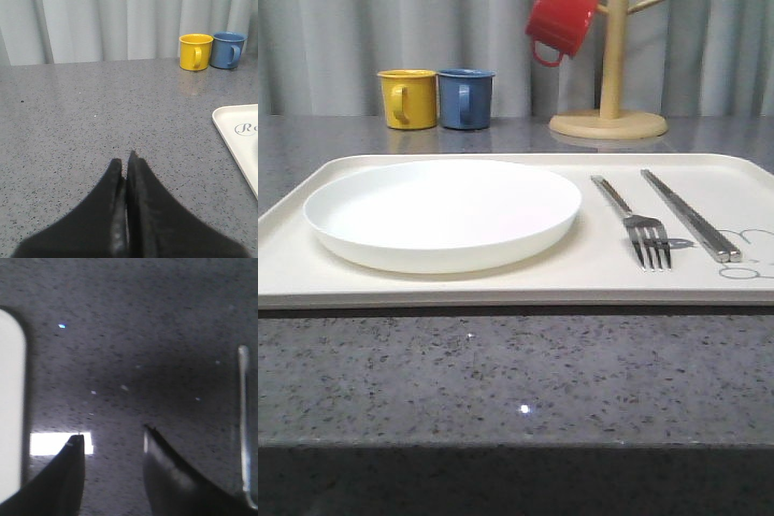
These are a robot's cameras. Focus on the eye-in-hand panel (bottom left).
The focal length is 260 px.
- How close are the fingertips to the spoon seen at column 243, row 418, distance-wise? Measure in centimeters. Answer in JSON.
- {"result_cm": 17.4}
